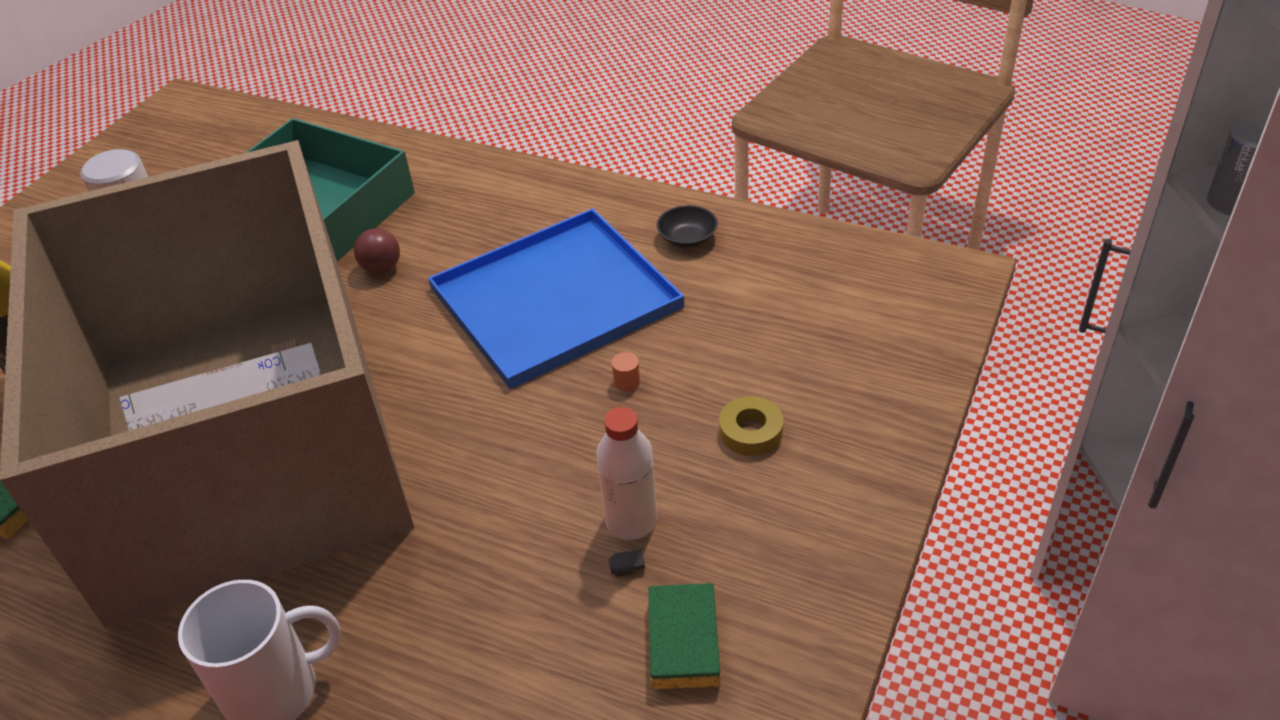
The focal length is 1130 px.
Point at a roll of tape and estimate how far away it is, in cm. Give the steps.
Pixel: (751, 438)
Edge pixels: (719, 426), (782, 426)
Size in pixels = 782 − 719 = 63 px
Actual size ≈ 6.6 cm
Depth = focal length × actual size / size in pixels = 1130 × 6.6 / 63 = 118.4 cm
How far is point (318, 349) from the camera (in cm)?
132.8
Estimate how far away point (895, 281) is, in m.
1.357
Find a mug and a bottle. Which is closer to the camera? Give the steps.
Mug: at (262, 672), depth ≈ 92.9 cm
Bottle: at (626, 476), depth ≈ 104.0 cm
Comparison: 92.9 < 104.0
Answer: mug
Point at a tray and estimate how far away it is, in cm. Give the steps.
Pixel: (554, 296)
Edge pixels: (467, 334), (638, 253)
Size in pixels = √((638 − 467)² + (334 − 253)²) = 189 px
Actual size ≈ 24.2 cm
Depth = focal length × actual size / size in pixels = 1130 × 24.2 / 189 = 144.7 cm
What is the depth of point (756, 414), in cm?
120.1
